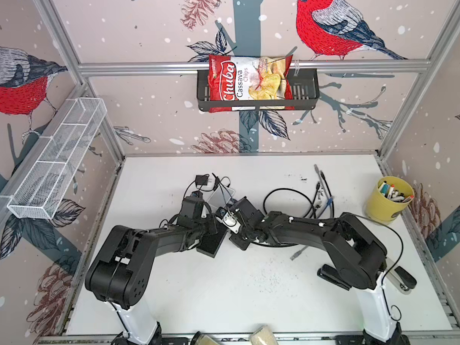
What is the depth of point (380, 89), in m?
1.06
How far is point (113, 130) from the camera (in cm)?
118.6
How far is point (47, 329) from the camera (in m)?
0.80
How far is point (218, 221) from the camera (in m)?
0.90
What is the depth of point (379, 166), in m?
1.23
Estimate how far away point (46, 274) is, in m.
0.81
